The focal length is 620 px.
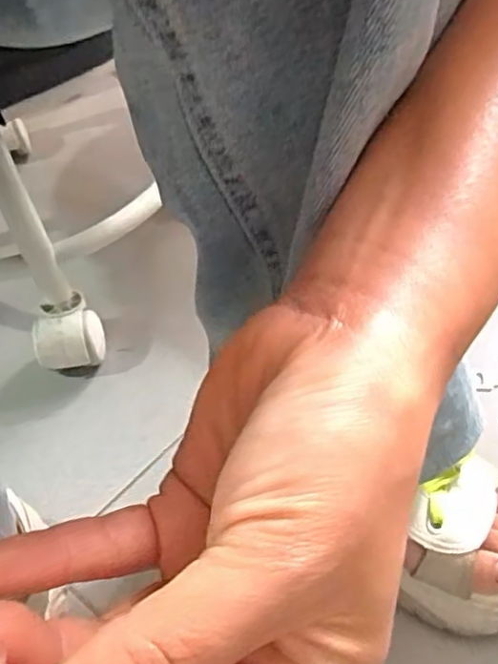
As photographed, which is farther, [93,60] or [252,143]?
[93,60]

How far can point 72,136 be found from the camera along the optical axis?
0.768 metres

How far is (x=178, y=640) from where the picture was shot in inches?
4.01

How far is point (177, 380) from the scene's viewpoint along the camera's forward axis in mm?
500

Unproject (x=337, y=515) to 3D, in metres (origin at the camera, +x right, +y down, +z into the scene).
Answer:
(0.016, 0.034, 0.111)

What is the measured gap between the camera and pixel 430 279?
0.136m

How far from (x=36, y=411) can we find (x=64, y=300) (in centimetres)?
8.8

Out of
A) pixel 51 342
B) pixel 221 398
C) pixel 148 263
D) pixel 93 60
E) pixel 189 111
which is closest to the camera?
pixel 221 398

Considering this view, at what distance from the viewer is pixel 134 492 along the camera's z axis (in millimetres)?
450

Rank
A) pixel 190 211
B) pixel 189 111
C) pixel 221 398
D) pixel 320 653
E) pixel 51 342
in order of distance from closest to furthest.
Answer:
pixel 320 653 < pixel 221 398 < pixel 189 111 < pixel 190 211 < pixel 51 342

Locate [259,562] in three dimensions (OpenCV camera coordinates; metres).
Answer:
(0.002, 0.040, 0.106)

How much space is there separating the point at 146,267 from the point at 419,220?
0.473 metres

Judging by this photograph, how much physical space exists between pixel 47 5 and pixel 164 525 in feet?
0.864

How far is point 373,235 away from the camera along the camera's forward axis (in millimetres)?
149

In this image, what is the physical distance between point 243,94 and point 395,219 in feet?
0.227

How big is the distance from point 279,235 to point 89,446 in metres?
0.289

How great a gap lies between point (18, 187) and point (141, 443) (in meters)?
0.192

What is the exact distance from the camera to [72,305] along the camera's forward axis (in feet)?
1.673

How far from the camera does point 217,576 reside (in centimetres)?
10.6

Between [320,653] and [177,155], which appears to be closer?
[320,653]

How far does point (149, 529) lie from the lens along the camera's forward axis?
149mm

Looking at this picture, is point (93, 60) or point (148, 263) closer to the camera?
point (93, 60)

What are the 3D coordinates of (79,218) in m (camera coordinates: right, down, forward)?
(-0.175, -0.116, 0.691)
